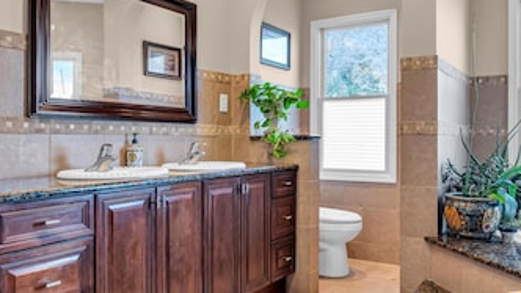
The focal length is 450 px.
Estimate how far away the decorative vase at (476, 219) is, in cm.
247.1
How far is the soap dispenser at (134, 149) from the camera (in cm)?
235.5
